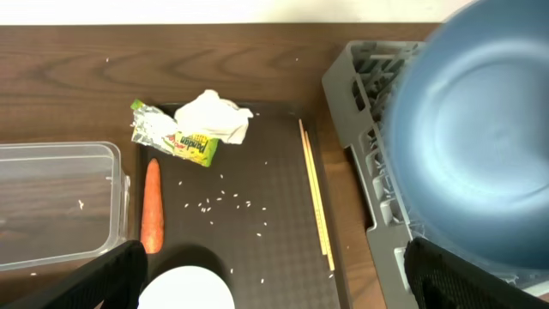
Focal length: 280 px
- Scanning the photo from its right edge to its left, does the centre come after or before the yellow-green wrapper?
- Before.
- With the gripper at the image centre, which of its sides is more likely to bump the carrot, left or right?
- Left.
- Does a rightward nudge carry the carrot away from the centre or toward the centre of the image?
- Toward the centre.
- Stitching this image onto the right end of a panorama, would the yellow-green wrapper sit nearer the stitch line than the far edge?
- Yes.
